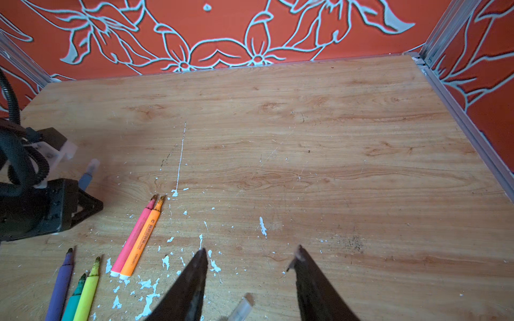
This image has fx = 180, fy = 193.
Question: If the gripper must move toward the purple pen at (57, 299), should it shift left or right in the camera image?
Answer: left

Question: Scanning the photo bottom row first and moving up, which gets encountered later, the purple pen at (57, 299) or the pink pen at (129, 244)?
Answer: the pink pen

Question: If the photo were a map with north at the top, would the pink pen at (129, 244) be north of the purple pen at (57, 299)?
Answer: yes

